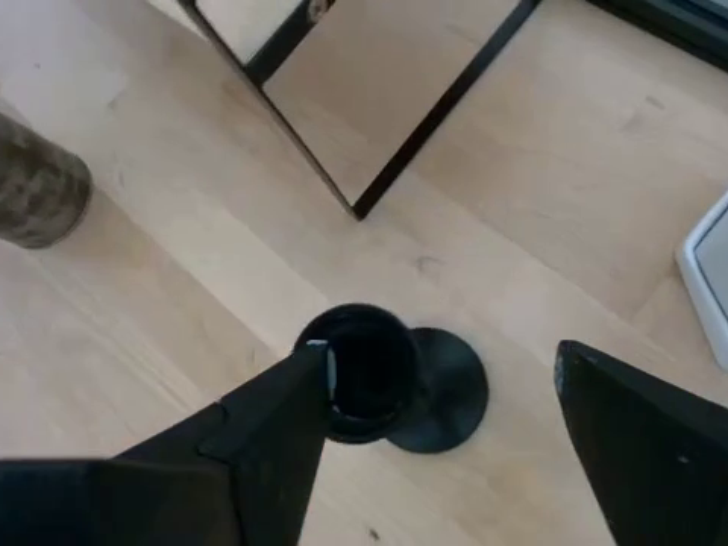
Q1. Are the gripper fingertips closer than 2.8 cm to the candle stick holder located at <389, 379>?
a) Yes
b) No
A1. a

